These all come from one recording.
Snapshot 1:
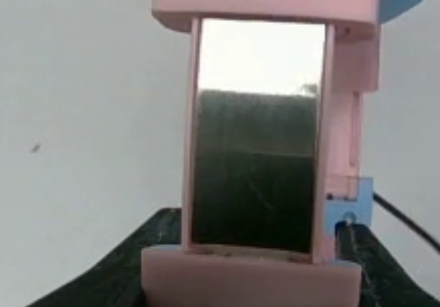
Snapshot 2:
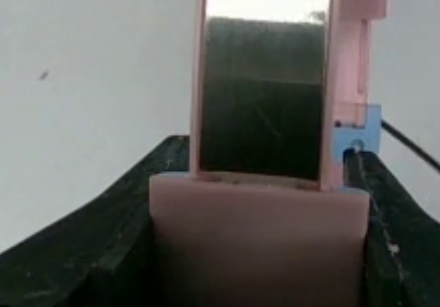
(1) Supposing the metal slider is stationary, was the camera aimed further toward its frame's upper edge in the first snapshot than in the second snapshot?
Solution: yes
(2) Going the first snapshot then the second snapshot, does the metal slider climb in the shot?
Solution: yes
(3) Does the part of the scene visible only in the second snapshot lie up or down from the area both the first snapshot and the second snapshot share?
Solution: down
